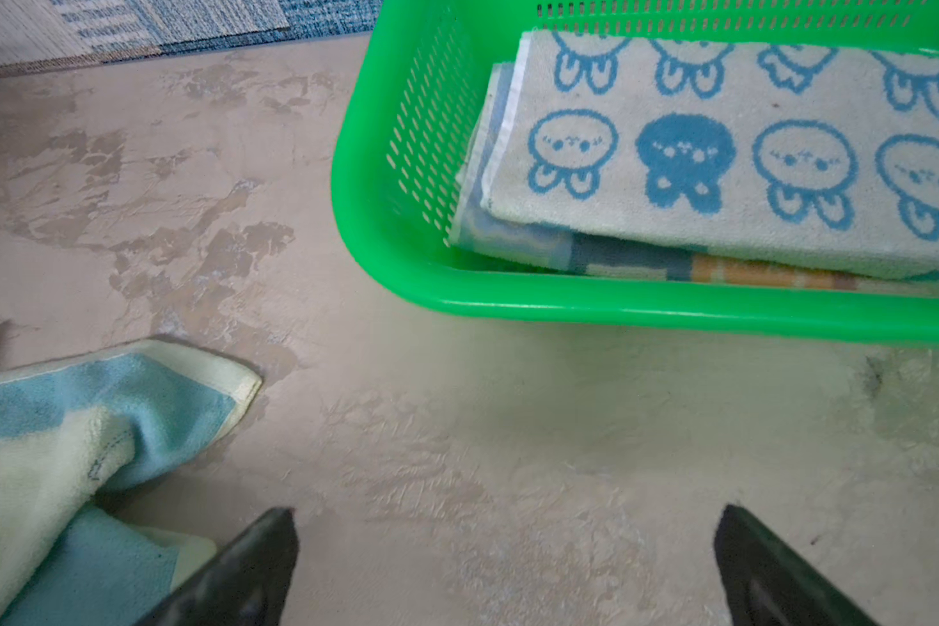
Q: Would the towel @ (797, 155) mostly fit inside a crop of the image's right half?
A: yes
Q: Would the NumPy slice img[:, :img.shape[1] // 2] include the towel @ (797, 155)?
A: no
